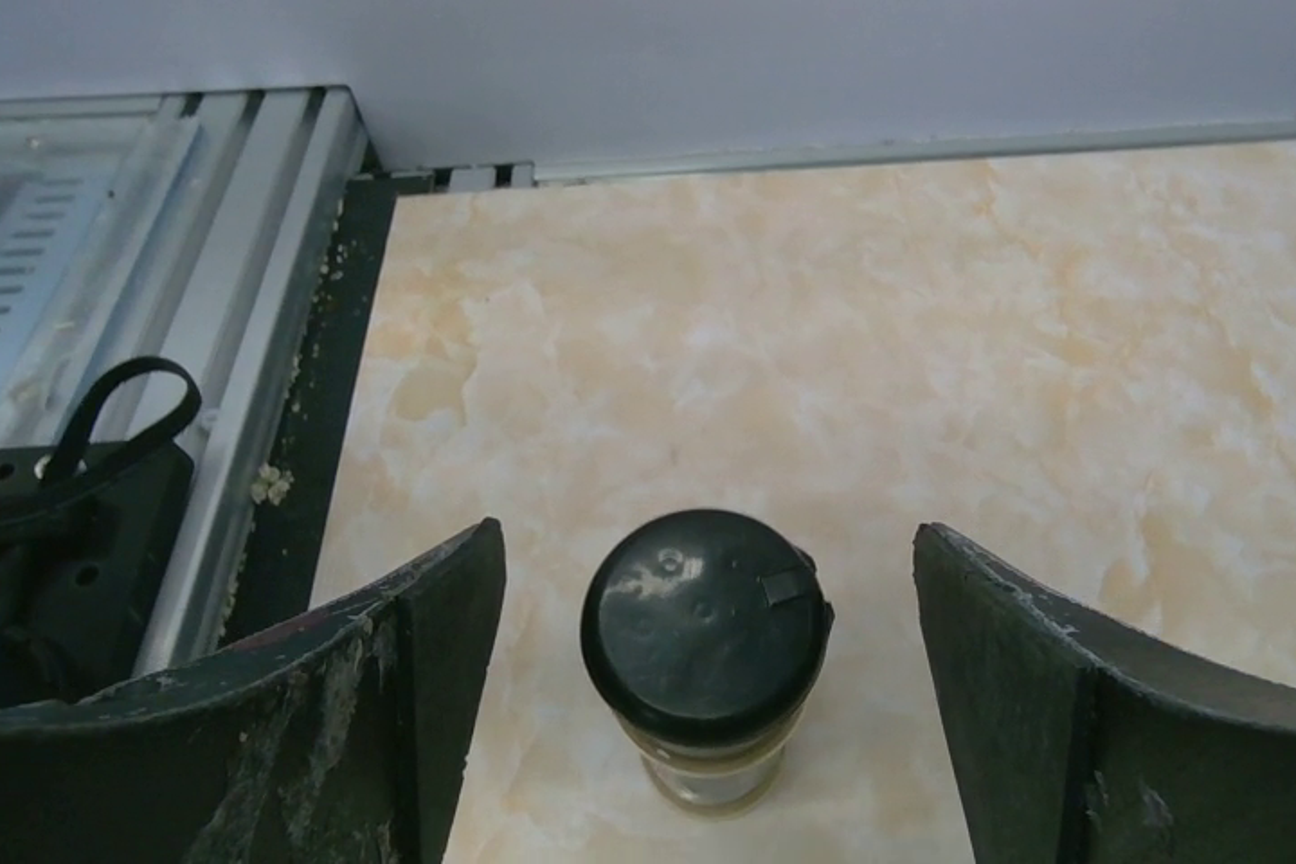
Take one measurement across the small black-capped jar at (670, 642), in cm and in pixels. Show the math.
True size ≈ 3.8 cm
Opposite edges: (583, 607), (805, 698)
Size in pixels = √((805 − 583)² + (698 − 607)²) = 240 px
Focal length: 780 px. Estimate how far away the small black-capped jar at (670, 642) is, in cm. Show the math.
Distance = focal length × true size / size in pixels = 780 × 3.8 / 240 = 12.3 cm
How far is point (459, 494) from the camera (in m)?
0.260
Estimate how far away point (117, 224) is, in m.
0.326
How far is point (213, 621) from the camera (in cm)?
24.5
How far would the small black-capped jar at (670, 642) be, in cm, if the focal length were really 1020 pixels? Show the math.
Distance = focal length × true size / size in pixels = 1020 × 3.8 / 240 = 16.1 cm
